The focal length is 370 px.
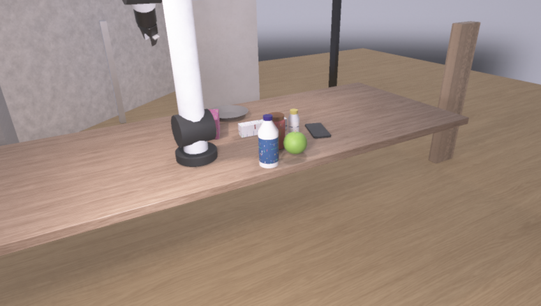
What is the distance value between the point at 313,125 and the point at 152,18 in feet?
2.353

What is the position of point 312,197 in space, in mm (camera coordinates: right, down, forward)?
(269, 281, 2351)

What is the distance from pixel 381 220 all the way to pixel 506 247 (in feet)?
2.028

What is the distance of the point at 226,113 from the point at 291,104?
322 millimetres

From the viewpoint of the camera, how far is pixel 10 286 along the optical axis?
171.1 centimetres

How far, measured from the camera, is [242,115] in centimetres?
158.7

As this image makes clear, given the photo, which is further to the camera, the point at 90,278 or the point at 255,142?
the point at 90,278

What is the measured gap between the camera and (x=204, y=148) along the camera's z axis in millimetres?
1224

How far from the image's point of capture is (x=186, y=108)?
3.771ft

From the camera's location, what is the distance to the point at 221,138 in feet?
4.664

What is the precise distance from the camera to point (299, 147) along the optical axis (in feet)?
4.056

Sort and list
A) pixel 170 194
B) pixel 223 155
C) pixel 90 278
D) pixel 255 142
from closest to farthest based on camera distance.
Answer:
pixel 170 194 < pixel 223 155 < pixel 255 142 < pixel 90 278

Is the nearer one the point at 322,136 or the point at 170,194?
the point at 170,194

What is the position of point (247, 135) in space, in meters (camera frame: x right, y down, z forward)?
(-0.089, -0.067, 1.424)

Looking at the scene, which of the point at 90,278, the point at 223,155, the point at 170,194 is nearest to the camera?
the point at 170,194

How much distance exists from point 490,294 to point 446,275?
0.603ft

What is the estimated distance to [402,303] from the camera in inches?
61.90

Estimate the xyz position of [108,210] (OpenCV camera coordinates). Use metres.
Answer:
(-0.432, 0.152, 0.988)

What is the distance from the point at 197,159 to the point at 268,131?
9.81 inches

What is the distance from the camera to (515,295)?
1599 millimetres

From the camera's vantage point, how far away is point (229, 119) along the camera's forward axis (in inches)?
62.25

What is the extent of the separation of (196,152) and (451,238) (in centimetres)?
147.8
